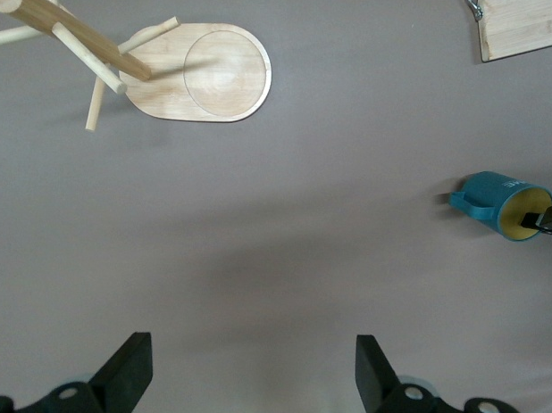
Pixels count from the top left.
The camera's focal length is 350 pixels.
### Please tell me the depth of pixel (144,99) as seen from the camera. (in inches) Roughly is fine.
20 in.

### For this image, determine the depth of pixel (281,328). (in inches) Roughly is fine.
24 in.

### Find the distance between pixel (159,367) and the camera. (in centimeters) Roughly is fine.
61 cm.

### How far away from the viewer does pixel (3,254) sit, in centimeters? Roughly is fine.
55 cm.

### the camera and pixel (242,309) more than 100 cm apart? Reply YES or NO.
NO.

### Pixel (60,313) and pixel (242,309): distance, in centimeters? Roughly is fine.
30 cm.

